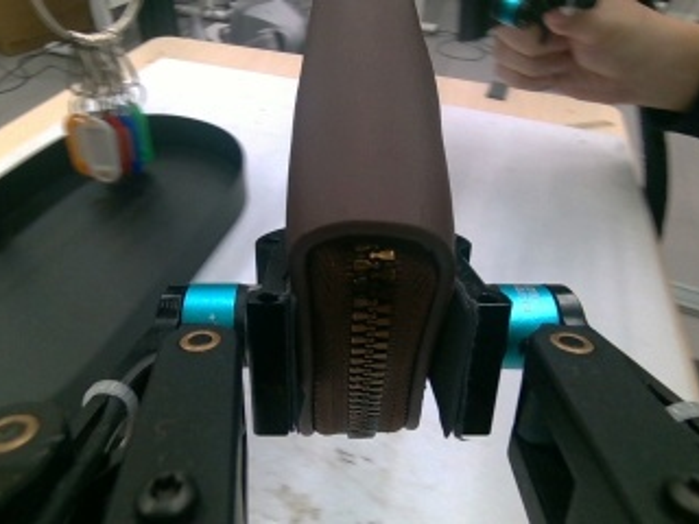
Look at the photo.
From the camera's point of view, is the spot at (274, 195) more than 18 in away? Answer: no
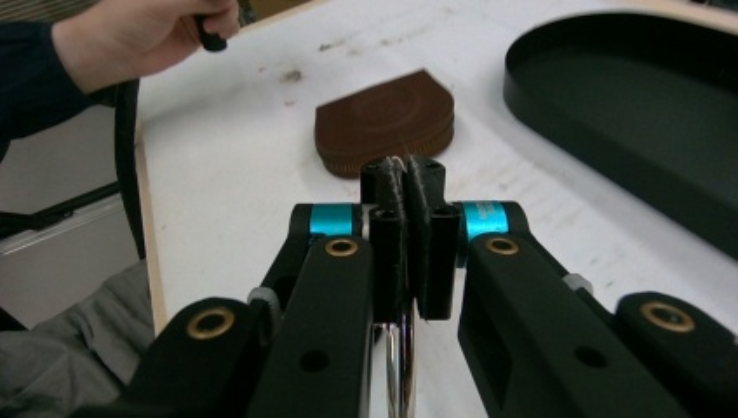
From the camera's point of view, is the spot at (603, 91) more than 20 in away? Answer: no
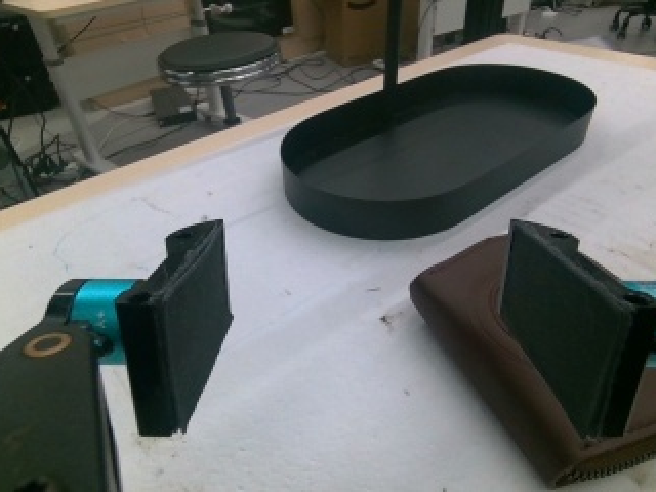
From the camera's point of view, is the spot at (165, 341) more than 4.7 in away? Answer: no
